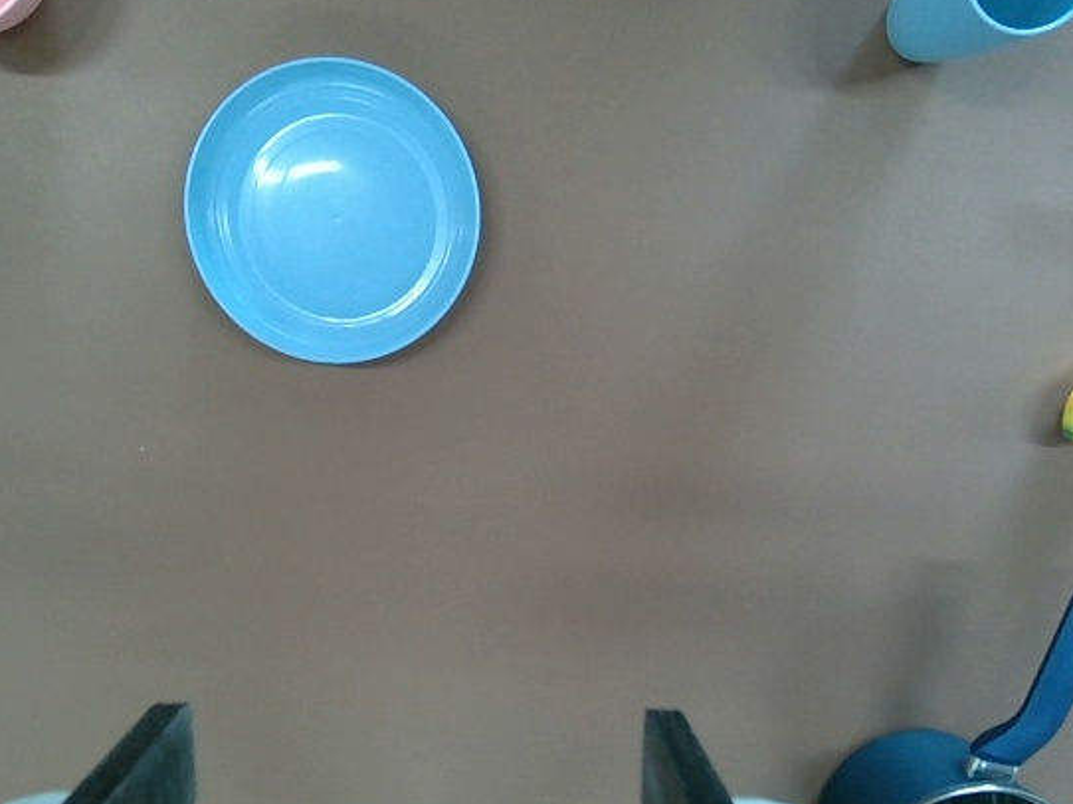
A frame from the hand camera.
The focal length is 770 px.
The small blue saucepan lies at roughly 56 cm from the camera.
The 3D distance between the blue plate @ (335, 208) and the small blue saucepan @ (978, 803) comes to 64 cm.
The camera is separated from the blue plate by 53 cm.
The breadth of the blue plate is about 20 cm.
